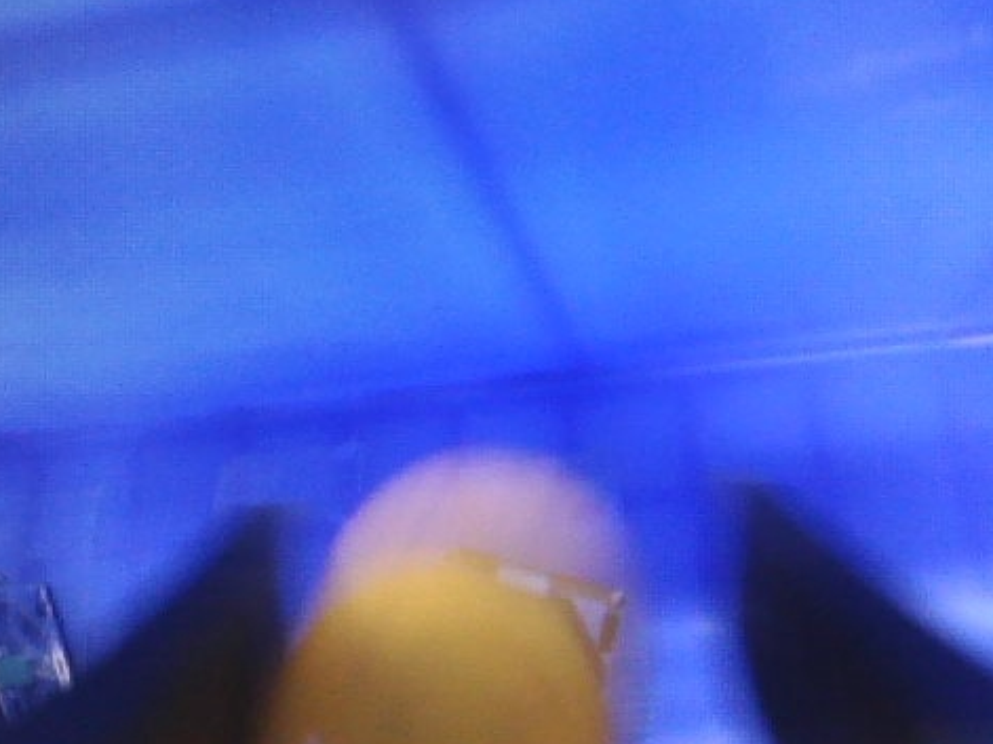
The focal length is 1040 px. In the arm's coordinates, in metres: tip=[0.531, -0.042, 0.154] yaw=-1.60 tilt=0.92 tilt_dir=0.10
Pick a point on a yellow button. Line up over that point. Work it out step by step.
Yellow button: at (454, 679)
Where the gripper would land: (513, 572)
Offset right in the image ≈ -0.006 m
Offset up in the image ≈ -0.011 m
Image right, in the arm's axes = (cos(yaw), sin(yaw)) = (cos(-1.60), sin(-1.60)) = (-0.029, -1.000)
Image up, in the arm's axes = (-sin(yaw), cos(yaw)) = (1.000, -0.029)
Move = offset right × image right + offset up × image up = -0.006 × (-0.029, -1.000) + (-0.011) × (1.000, -0.029) = (-0.011, 0.006) m
Target = tip + move = (0.531, -0.042) + (-0.011, 0.006) = (0.520, -0.036) m
Length of the move = √((-0.011)² + 0.006²) = 0.013 m
Lined up before the move (within 0.02 m)? 0.013 < 0.02, so yes
